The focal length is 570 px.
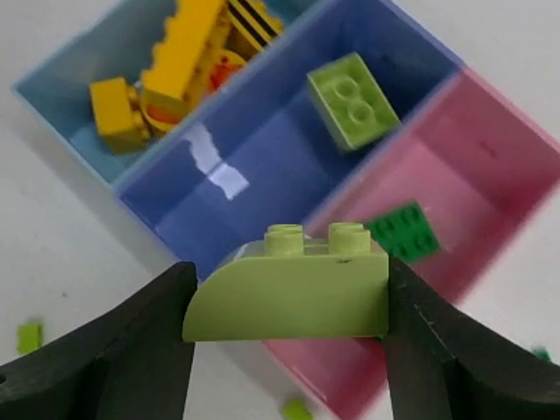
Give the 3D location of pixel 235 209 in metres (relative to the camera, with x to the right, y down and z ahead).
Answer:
(-0.026, -0.001, 0.330)

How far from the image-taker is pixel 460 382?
0.241 ft

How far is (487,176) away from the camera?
0.324m

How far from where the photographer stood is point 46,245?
0.329 meters

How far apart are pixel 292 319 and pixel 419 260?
19.8 cm

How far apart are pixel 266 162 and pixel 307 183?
28 mm

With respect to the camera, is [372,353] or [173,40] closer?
[173,40]

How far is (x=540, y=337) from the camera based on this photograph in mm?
314

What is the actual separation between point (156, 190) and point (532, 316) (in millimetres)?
220

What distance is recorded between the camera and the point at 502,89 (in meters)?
0.352

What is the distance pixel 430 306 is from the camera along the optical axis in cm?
10.5

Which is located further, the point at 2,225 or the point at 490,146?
the point at 2,225

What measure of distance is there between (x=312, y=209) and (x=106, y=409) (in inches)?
9.89

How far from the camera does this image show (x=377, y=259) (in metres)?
0.129

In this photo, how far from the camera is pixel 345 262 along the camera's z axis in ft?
0.421

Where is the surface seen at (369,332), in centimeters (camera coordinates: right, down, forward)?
(2.1, 2.8, 13.0)

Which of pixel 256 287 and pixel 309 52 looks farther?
pixel 309 52

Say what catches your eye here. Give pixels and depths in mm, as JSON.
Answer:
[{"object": "pink bin", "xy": [486, 159], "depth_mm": 313}, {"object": "periwinkle bin", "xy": [243, 169], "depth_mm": 336}]
